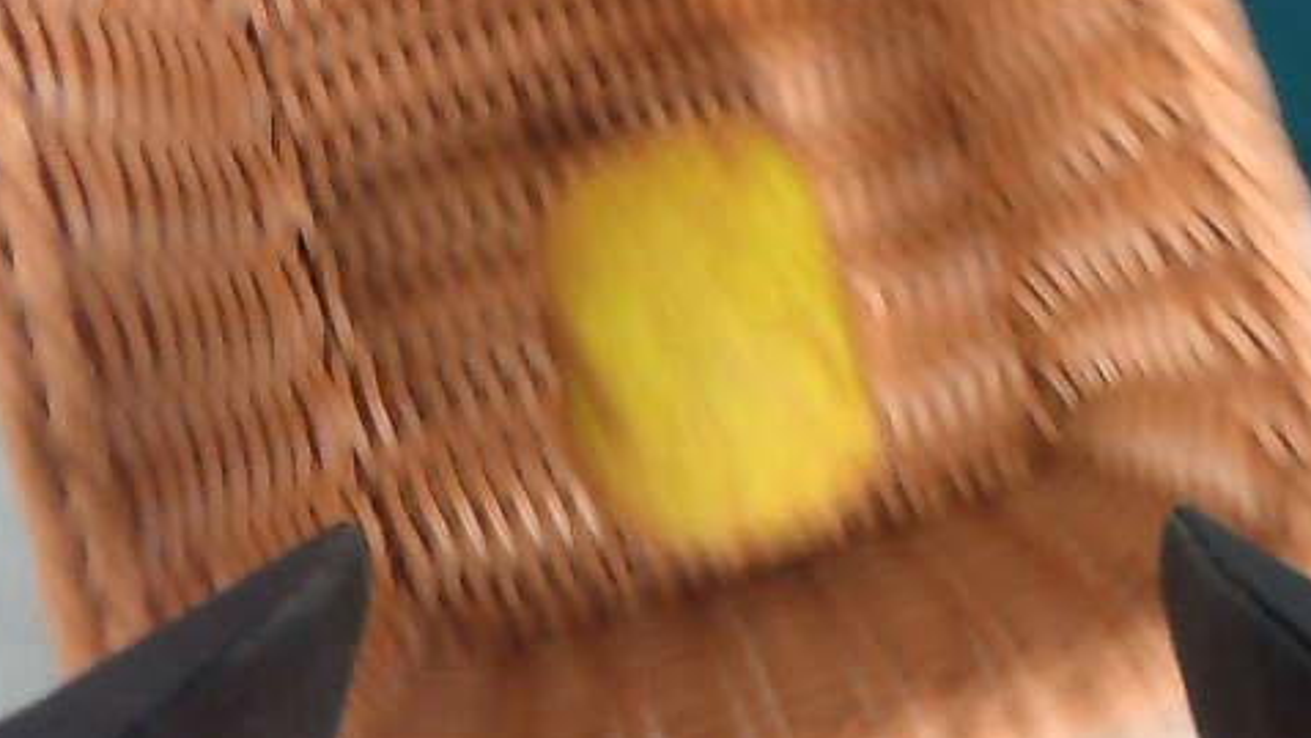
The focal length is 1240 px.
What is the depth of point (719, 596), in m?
0.227
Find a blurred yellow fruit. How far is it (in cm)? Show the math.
Pixel: (708, 341)
Edges: (562, 381), (850, 311)
Span in pixels = √((850 - 562)² + (381 - 311)²) = 296 px
Actual span ≈ 4.7 cm
Distance = focal length · actual span / span in pixels = 1240 · 4.7 / 296 = 19.7 cm
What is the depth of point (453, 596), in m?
0.229
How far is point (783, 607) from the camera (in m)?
0.220
